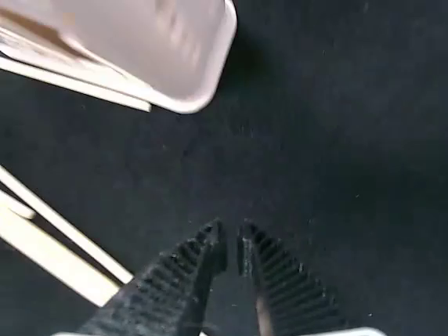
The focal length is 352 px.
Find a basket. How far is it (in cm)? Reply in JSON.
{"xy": [176, 55], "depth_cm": 16.5}
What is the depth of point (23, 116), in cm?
21.6
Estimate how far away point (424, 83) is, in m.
0.201
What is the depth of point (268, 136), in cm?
20.7
